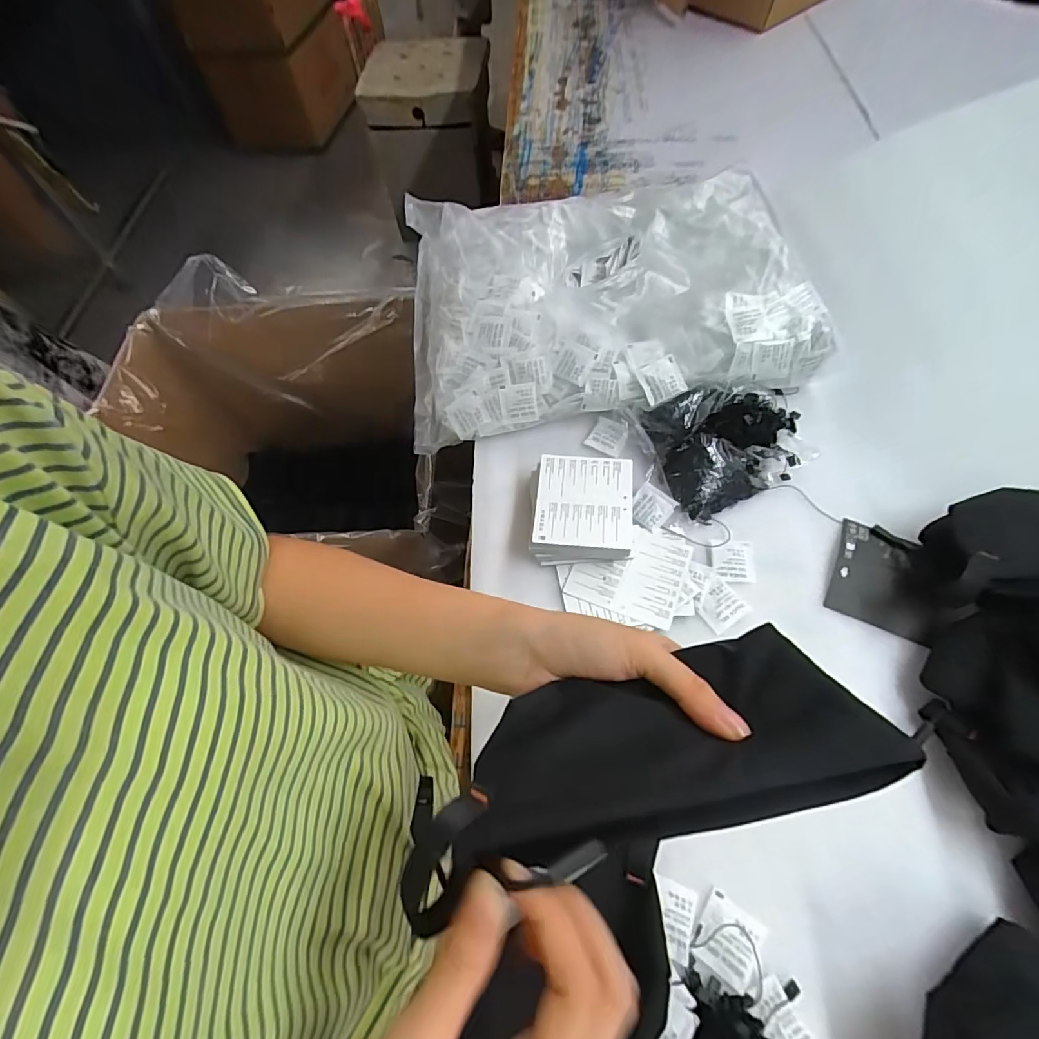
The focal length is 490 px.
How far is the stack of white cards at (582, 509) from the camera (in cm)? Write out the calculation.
Endpoints: (578, 456), (578, 562)
Actual span ≈ 10.2 cm
Span in the image = 562 − 456 = 106 px
Distance = focal length × actual span / span in the image = 490 × 10.2 / 106 = 47.2 cm
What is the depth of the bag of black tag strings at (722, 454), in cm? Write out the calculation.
Endpoints: (661, 475), (800, 414)
Actual span ≈ 15.2 cm
Span in the image = √((800 − 661)² + (475 − 414)²) = 152 px
Distance = focal length × actual span / span in the image = 490 × 15.2 / 152 = 49.0 cm
